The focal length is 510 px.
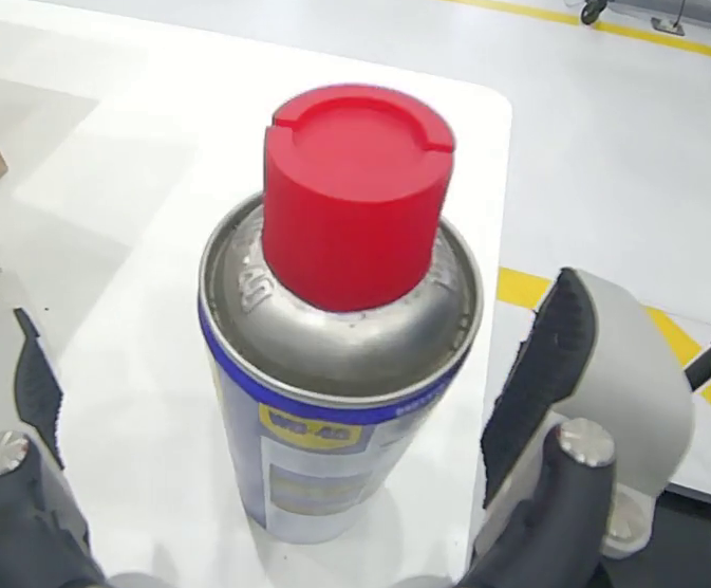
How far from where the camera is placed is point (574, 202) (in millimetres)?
1436

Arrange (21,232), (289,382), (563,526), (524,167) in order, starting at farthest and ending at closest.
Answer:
(524,167)
(21,232)
(289,382)
(563,526)

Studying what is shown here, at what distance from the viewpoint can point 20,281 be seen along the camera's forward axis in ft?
0.92

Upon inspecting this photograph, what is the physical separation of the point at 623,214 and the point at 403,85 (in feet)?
3.96

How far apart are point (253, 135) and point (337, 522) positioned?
0.29 m

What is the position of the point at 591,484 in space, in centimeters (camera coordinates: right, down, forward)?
(3.3, 2.7, 7.4)

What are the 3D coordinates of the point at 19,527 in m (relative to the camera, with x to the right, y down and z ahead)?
(-0.048, 0.033, 0.066)

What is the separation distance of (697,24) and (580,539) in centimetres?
278.5

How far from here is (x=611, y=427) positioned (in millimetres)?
83

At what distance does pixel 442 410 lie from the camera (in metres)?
0.27

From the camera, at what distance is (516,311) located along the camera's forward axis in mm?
1192

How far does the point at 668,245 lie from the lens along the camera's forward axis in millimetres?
1377

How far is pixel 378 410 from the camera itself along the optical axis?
0.10m

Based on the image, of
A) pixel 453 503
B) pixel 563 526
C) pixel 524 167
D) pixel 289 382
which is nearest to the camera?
pixel 563 526

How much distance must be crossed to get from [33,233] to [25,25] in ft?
0.94

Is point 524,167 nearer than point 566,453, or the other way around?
point 566,453

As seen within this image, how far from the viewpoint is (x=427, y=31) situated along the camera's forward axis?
75.74 inches

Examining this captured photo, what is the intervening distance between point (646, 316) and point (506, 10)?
7.828ft

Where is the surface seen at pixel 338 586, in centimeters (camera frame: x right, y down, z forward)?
(-0.8, 12.5, 21.6)

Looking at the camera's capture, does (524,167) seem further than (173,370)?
Yes

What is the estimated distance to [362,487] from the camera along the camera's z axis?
0.15 metres

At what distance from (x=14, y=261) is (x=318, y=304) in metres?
0.28

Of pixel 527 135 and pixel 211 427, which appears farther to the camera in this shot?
pixel 527 135
